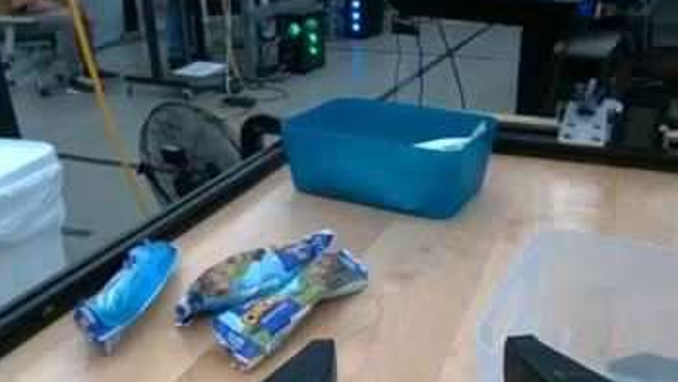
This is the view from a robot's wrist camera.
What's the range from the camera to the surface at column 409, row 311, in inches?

Roughly 16.7 inches

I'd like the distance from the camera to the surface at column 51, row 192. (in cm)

Roughly 154.4 centimetres

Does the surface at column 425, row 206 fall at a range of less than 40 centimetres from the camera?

No

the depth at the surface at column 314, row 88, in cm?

Roughly 453.7 centimetres

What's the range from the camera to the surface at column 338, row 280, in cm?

Roughly 44.0 centimetres

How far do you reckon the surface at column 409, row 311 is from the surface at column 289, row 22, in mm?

Roughly 4769 millimetres

